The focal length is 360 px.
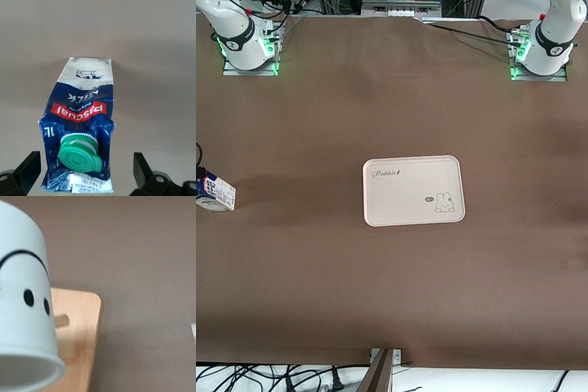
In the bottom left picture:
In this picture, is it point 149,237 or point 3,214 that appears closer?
point 3,214

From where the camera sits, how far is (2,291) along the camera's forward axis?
146 mm

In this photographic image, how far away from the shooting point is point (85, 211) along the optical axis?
478 mm

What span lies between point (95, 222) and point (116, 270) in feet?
0.24

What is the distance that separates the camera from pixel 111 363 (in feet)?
1.39

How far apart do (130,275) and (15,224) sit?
0.960ft

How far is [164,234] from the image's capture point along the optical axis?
0.45m

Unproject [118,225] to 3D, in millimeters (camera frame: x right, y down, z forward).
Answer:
(28, -90, 465)

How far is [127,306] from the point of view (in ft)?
1.43

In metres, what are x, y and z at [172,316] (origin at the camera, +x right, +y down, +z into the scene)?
(0.090, 0.027, 0.423)

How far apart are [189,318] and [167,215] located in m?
0.14

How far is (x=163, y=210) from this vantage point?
458 millimetres

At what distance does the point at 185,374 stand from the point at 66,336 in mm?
145

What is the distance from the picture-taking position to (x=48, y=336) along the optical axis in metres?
0.16

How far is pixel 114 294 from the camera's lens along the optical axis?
44.3 centimetres

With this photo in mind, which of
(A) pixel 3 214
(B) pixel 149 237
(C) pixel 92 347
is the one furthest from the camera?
(B) pixel 149 237

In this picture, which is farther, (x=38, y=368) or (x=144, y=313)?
(x=144, y=313)

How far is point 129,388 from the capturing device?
0.41m

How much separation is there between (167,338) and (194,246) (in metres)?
0.12

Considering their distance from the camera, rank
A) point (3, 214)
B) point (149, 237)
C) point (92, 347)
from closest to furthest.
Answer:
point (3, 214), point (92, 347), point (149, 237)

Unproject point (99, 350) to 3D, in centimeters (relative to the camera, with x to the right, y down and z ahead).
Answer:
(0.2, 6.7, 43.0)

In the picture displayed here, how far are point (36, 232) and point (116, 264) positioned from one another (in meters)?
0.28
